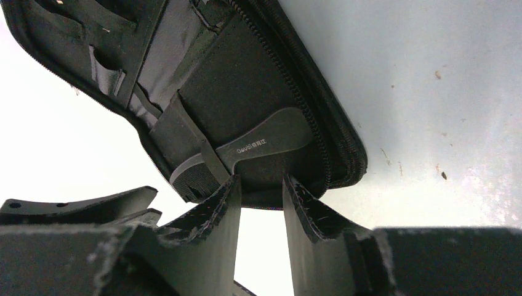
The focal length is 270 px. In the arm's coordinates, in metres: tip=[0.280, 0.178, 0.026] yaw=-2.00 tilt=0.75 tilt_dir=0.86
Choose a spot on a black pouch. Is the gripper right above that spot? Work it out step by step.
Black pouch: at (198, 67)
Spot straight below the gripper: (269, 173)
Offset right in the picture ≈ -0.050 m
Offset up in the picture ≈ 0.050 m
Picture right, in the arm's axes = (cos(yaw), sin(yaw)) = (cos(-2.00), sin(-2.00)) = (-0.416, -0.909)
Picture up, in the arm's axes = (-sin(yaw), cos(yaw)) = (0.909, -0.416)
Move = offset right * picture right + offset up * picture up = -0.050 * (-0.416, -0.909) + 0.050 * (0.909, -0.416) = (0.066, 0.025) m
New position = tip + move = (0.280, 0.178) + (0.066, 0.025) = (0.346, 0.203) m
Distance to move = sqrt(0.066^2 + 0.025^2) = 0.071 m
Lined up (within 0.02 m)? 0.071 >= 0.02, so no
